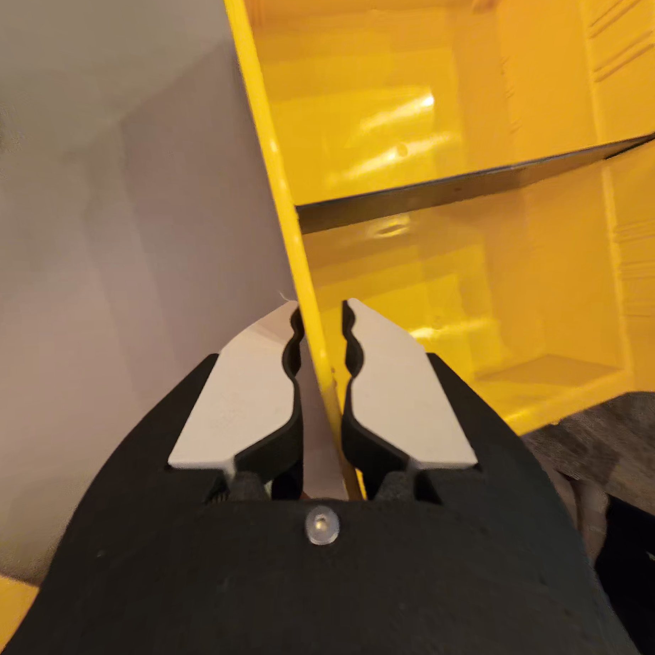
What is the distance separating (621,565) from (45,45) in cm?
58.6

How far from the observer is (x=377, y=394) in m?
0.079

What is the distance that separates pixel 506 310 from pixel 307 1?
23.8cm

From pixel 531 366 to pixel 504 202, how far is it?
0.407ft

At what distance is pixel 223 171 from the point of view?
180mm

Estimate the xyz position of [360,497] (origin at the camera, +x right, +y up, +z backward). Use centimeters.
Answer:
(1.3, -6.6, -11.3)

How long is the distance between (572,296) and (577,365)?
4.9 cm

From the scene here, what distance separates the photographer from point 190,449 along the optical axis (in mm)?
65

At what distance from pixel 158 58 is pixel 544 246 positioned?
28.2 centimetres

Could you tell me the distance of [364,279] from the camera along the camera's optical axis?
0.197m

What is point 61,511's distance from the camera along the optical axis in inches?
6.97

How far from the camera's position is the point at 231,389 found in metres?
0.080

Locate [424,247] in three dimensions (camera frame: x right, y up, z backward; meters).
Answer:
(0.068, 0.057, -0.204)

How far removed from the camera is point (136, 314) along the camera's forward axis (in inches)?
6.98

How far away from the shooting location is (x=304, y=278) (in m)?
0.100

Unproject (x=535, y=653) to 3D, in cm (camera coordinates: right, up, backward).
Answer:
(2.7, -4.2, -3.8)

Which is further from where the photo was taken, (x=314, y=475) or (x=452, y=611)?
(x=314, y=475)

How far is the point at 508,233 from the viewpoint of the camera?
0.215 meters

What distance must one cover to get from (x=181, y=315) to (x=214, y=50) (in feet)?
0.539

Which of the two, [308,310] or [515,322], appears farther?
[515,322]

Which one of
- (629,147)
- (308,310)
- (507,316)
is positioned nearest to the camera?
(308,310)

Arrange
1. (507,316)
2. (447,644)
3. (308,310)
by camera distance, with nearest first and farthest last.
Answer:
(447,644)
(308,310)
(507,316)

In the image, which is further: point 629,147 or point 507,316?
point 507,316
